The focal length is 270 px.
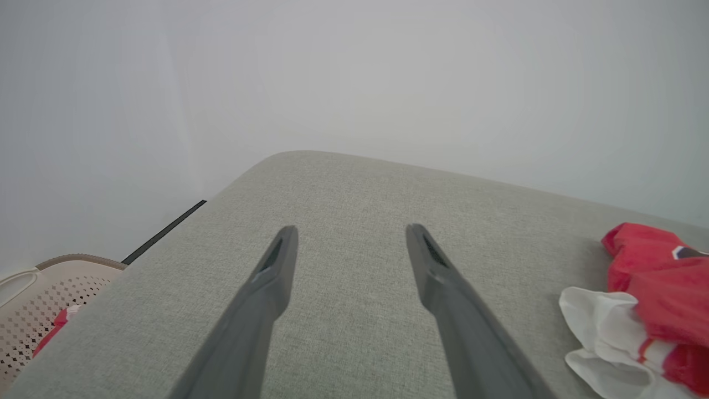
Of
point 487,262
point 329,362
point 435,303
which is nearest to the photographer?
point 435,303

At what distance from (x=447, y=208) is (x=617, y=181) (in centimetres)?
48.5

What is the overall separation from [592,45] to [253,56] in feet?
2.099

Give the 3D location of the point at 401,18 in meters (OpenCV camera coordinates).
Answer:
(0.088, -0.313, 0.484)

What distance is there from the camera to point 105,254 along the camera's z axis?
0.614 metres

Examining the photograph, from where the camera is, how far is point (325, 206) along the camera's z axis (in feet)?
1.112

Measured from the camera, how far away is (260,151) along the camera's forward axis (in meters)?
0.715

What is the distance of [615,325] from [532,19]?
1.572 ft

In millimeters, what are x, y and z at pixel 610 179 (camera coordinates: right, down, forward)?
(542, -27, 554)

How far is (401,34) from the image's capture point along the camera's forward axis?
1.639 ft

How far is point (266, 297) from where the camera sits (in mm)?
75

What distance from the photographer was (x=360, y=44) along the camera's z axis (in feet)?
1.719

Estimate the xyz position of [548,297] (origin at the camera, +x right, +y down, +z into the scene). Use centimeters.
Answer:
(17.3, 9.3, 23.6)

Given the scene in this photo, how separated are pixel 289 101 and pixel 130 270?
1.540ft

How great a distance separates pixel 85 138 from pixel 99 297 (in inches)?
18.38

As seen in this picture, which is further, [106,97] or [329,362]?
[106,97]

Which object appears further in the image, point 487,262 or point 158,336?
point 487,262

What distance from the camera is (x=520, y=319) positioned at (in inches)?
8.62

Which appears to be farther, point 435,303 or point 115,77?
point 115,77

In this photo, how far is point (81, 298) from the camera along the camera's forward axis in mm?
489

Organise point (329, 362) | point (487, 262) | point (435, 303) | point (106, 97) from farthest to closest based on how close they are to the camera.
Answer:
point (106, 97)
point (487, 262)
point (329, 362)
point (435, 303)

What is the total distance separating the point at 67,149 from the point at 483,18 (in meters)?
0.794

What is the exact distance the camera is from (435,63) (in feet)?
1.683
